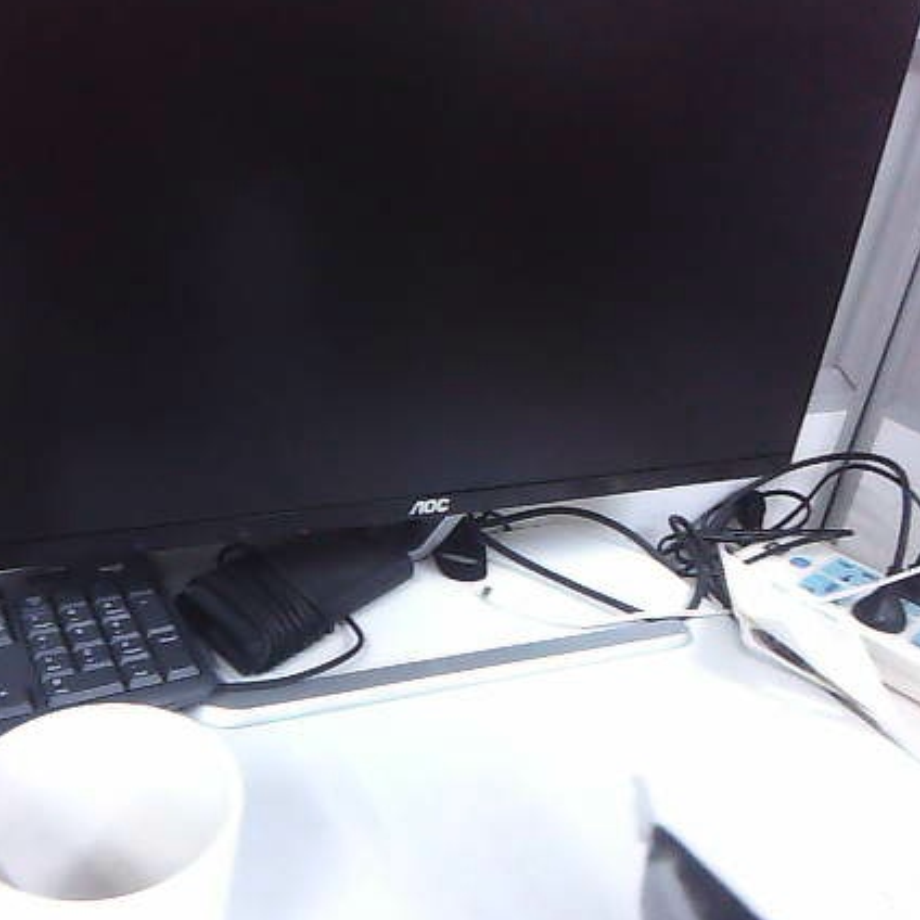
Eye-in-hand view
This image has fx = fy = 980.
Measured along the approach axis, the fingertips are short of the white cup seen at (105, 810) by 18 cm.
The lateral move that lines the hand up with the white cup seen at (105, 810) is 8 cm left.
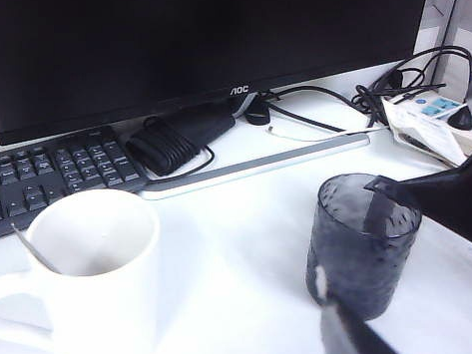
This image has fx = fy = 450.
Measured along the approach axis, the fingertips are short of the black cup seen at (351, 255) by 19 cm.
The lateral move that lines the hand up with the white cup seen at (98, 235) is 6 cm left.
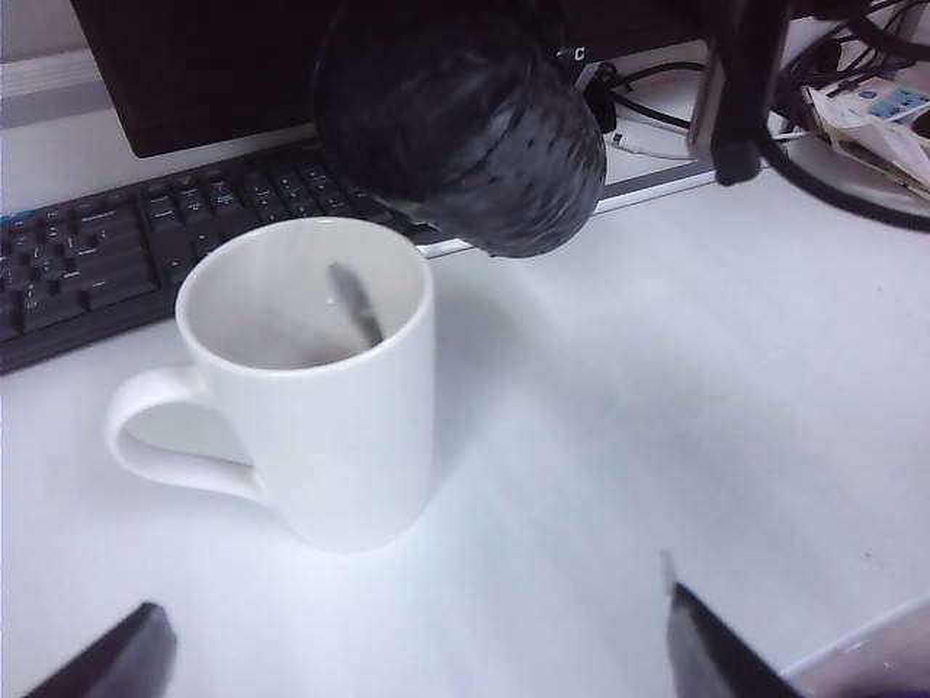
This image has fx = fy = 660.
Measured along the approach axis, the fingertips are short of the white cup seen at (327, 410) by 11 cm.
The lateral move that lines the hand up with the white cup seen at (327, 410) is 4 cm left.
